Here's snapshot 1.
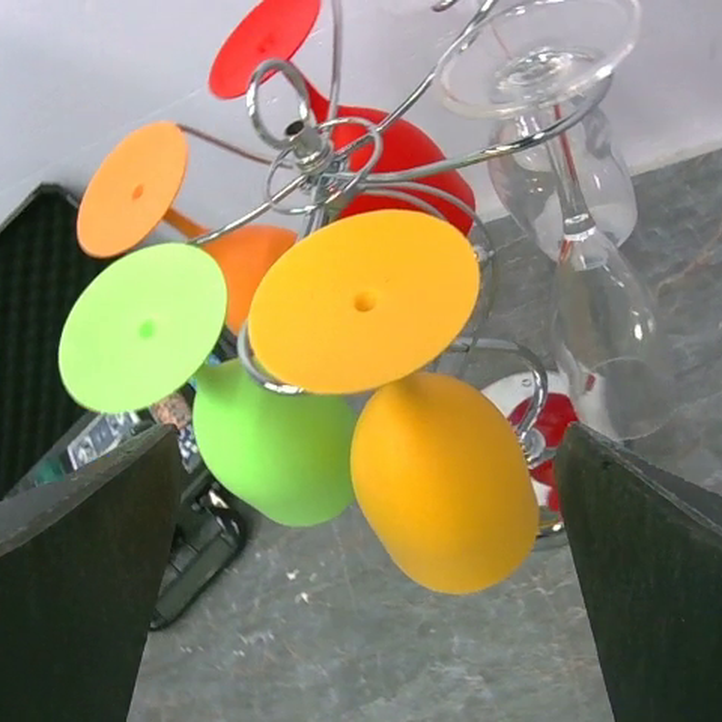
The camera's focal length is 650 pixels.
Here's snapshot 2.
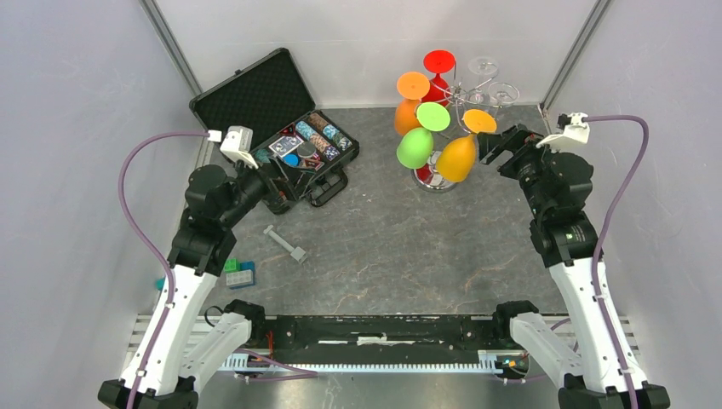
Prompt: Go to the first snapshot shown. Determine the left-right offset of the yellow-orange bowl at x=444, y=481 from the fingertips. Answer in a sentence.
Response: It's 2.9 cm right.

